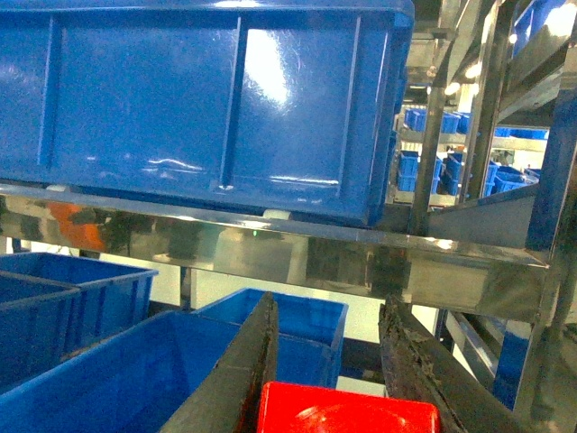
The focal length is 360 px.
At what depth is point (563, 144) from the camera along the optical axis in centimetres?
23.3

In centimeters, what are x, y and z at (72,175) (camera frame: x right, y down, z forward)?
(-21.9, -5.0, 35.5)

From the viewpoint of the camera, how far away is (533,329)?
9.43 inches

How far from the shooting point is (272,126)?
12.07 inches

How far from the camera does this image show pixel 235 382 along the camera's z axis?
0.219ft

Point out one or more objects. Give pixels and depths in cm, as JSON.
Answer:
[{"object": "red block", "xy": [347, 409], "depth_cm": 5.9}]

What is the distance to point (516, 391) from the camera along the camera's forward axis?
25.1 centimetres

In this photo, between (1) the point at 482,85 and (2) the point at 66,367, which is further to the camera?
(1) the point at 482,85

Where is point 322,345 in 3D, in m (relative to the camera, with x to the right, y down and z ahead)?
(0.050, 0.215, 0.644)

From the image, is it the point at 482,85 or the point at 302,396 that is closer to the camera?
the point at 302,396

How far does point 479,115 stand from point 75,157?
81.6 cm

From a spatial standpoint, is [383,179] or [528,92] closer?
[383,179]

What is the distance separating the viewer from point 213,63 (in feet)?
1.028

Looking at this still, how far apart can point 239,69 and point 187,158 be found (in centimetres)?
8.9

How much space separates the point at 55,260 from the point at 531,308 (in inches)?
53.46

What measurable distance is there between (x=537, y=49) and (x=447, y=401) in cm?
83.8

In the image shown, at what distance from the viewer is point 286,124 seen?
0.997 feet

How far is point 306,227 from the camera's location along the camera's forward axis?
0.869 feet
